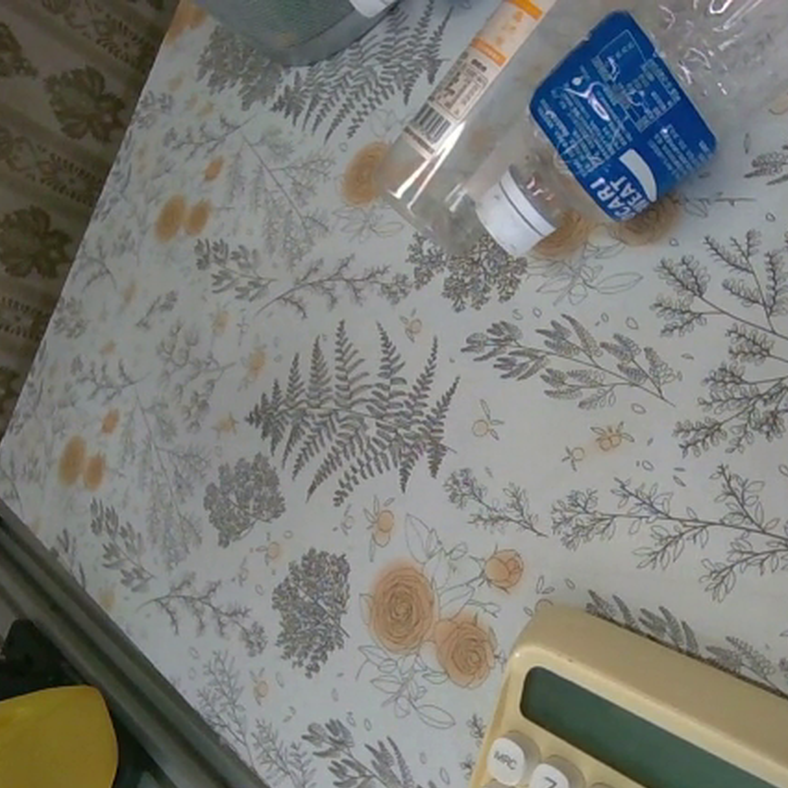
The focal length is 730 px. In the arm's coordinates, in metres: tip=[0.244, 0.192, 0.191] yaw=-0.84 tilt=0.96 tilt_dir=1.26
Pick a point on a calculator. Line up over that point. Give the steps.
Calculator: pixel (635, 768)
Spot straight below the gripper: (780, 704)
Error right in the picture ≈ -0.046 m
Error up in the picture ≈ -0.019 m
Picture right, in the arm's axes = (cos(yaw), sin(yaw)) = (cos(-0.84), sin(-0.84)) = (0.667, -0.745)
Picture up, in the arm's axes = (-sin(yaw), cos(yaw)) = (0.745, 0.667)
Move = error right * picture right + error up * picture up = -0.046 * (0.667, -0.745) + (-0.019) * (0.745, 0.667) = (-0.045, 0.022) m
Target = tip + move = (0.244, 0.192) + (-0.045, 0.022) = (0.199, 0.214) m
Distance to move = sqrt((-0.045)^2 + 0.022^2) = 0.050 m
Lined up already (within 0.02 m)? 0.050 >= 0.02, so no
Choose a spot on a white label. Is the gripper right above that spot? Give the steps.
White label: pixel (507, 28)
Spot straight below the gripper: (780, 704)
Error right in the picture ≈ -0.053 m
Error up in the picture ≈ 0.264 m
Picture right, in the arm's axes = (cos(yaw), sin(yaw)) = (cos(-0.84), sin(-0.84)) = (0.667, -0.745)
Picture up, in the arm's axes = (-sin(yaw), cos(yaw)) = (0.745, 0.667)
Move = error right * picture right + error up * picture up = -0.053 * (0.667, -0.745) + 0.264 * (0.745, 0.667) = (0.161, 0.216) m
Target = tip + move = (0.244, 0.192) + (0.161, 0.216) = (0.405, 0.408) m
Distance to move = sqrt(0.161^2 + 0.216^2) = 0.269 m
Lined up (within 0.02 m)? 0.269 >= 0.02, so no
